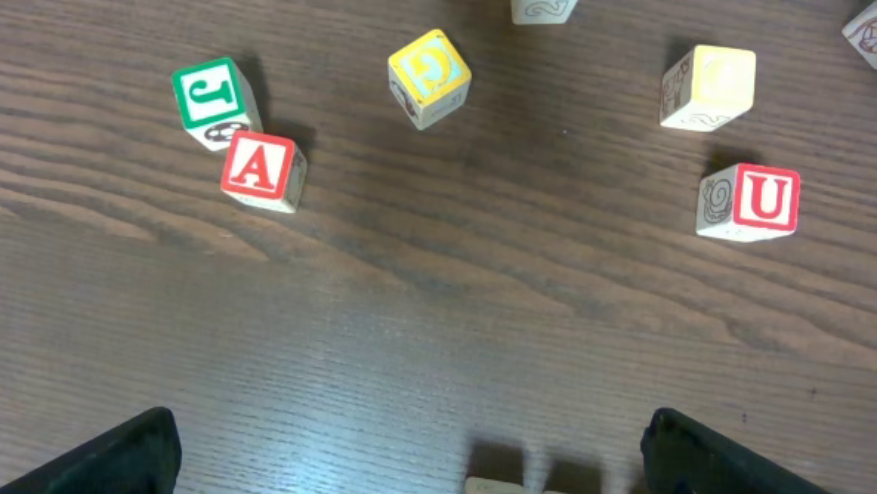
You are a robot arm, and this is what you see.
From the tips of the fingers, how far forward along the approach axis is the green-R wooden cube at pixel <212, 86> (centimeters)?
The axial distance from the jaws to the green-R wooden cube at pixel <212, 86> is 17.0 cm.
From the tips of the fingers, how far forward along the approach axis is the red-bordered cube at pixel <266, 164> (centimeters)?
The axial distance from the jaws to the red-bordered cube at pixel <266, 164> is 15.0 cm.
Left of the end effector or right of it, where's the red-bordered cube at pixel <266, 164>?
Compared with the jaws, the red-bordered cube at pixel <266, 164> is off to the left.
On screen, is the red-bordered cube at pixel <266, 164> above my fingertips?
Yes.
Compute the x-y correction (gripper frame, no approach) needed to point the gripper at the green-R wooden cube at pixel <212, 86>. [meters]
To line the gripper up with the green-R wooden cube at pixel <212, 86> in its own frame, it should move 0.092 m to the left and 0.050 m up.
